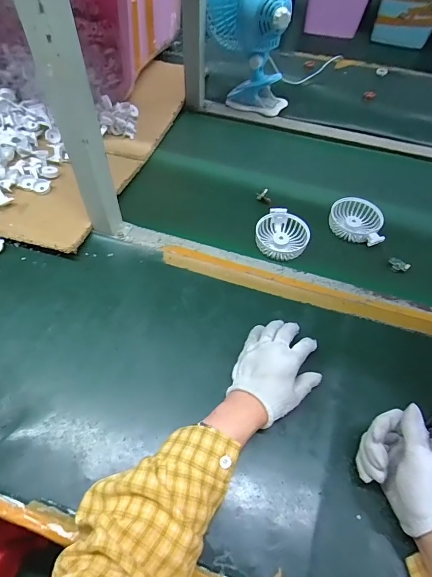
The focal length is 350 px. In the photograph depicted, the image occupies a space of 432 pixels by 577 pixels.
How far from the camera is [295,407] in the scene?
1.434 feet

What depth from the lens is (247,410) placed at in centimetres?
40.3

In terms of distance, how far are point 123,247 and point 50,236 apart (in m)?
0.116

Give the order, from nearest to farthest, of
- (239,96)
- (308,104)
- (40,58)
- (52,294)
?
(40,58), (52,294), (239,96), (308,104)

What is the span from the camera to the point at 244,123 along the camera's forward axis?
814 millimetres

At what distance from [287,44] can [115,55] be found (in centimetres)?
185.3

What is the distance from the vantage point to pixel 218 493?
0.367 m

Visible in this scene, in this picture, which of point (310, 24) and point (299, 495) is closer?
point (299, 495)

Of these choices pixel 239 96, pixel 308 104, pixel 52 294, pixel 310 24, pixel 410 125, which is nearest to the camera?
pixel 52 294

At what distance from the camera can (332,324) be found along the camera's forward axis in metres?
0.504

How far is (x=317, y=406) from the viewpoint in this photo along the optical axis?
1.495ft

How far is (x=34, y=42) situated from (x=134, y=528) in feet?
1.595

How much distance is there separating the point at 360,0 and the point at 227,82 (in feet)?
4.432

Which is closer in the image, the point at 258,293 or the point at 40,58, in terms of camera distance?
the point at 40,58

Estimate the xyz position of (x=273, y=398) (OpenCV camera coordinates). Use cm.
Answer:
(6.7, 12.9, 41.4)

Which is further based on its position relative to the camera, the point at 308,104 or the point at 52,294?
the point at 308,104

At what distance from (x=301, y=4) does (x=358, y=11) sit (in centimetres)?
44.5

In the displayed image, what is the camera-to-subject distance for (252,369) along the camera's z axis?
43.9 cm

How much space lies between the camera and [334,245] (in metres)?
0.622

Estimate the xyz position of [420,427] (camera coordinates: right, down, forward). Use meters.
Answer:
(0.207, 0.141, 0.357)

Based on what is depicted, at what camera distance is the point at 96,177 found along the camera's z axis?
498mm

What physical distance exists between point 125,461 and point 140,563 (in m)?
0.114

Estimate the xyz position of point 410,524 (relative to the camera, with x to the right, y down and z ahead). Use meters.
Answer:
(0.196, 0.237, 0.356)
